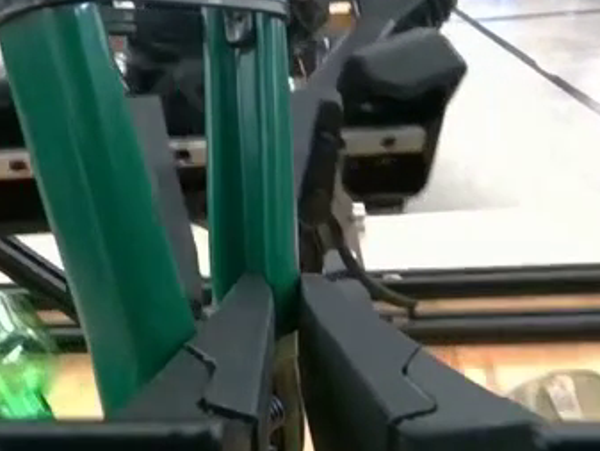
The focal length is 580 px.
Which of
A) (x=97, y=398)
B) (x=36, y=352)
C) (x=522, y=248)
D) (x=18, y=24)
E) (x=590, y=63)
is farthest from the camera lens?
(x=590, y=63)

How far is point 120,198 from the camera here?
0.084 meters

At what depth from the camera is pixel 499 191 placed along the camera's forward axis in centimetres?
234.4

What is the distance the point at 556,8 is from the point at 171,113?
518.6cm

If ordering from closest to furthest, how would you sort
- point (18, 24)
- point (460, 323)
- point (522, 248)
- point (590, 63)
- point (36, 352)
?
1. point (18, 24)
2. point (36, 352)
3. point (460, 323)
4. point (522, 248)
5. point (590, 63)

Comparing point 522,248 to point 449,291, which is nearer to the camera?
point 449,291

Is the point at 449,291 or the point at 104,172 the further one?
the point at 449,291

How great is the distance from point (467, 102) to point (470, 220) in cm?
275.3

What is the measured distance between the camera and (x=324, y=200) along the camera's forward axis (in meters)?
0.184

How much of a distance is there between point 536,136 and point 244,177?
113.81 inches

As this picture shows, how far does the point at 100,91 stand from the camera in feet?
0.268

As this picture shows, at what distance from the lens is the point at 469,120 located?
295.2 cm

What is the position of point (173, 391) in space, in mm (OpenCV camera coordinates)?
(-14, 18, 63)

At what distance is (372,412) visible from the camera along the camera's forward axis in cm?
6.8

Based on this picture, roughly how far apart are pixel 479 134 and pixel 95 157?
2.882 m

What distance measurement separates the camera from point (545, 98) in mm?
3147

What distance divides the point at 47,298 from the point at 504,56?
3.865 m

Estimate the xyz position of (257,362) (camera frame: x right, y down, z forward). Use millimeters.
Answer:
(-5, 17, 72)

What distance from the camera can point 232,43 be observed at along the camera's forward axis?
101 millimetres

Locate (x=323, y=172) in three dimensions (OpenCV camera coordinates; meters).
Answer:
(0.007, -0.018, 0.190)

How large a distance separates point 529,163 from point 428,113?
8.167 ft

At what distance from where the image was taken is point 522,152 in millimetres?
2620

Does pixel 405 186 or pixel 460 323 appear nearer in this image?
pixel 405 186
